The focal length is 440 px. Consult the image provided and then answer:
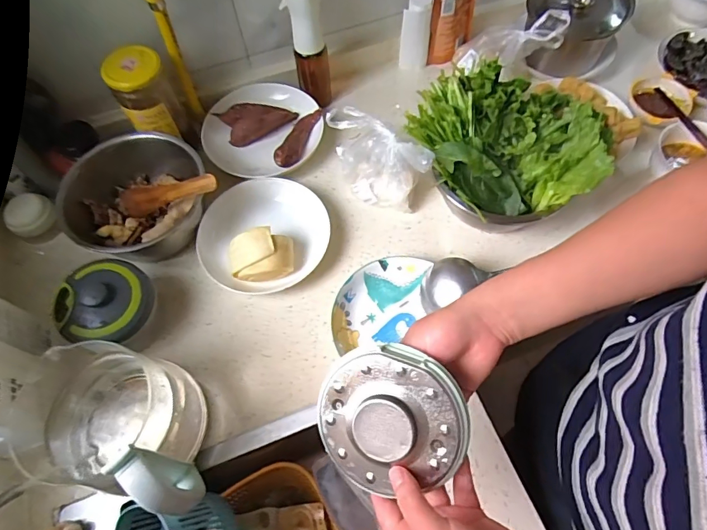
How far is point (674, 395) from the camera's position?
266mm

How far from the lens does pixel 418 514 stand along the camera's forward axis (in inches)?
13.54

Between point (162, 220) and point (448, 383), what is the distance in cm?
54.0

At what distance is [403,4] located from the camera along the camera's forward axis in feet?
2.712

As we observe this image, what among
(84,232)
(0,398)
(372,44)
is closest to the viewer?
(0,398)

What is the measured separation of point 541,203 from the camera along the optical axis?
626 mm

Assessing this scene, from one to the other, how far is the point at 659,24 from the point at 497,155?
24.47 inches

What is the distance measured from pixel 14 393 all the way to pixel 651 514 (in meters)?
0.602

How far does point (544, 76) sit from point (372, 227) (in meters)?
0.477

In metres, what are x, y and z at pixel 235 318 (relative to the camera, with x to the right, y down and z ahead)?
(-0.177, 0.081, 0.663)

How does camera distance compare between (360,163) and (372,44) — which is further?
(372,44)

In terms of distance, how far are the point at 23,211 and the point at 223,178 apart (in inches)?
12.34

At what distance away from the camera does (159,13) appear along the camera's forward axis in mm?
627

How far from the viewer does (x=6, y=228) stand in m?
0.689

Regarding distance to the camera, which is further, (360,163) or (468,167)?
(360,163)

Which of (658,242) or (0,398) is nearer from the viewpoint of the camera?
(658,242)

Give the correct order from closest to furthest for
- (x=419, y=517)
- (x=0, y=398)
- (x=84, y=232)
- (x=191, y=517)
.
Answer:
(x=419, y=517), (x=0, y=398), (x=191, y=517), (x=84, y=232)

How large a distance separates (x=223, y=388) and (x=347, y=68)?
644mm

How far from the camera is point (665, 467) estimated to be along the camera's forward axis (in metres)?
0.268

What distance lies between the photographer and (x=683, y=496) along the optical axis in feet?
0.816

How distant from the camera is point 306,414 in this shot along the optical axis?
60.5cm

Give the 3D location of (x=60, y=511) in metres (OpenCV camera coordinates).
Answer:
(-0.366, 0.308, 0.553)

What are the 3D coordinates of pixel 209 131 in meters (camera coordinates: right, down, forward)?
(-0.254, -0.235, 0.784)
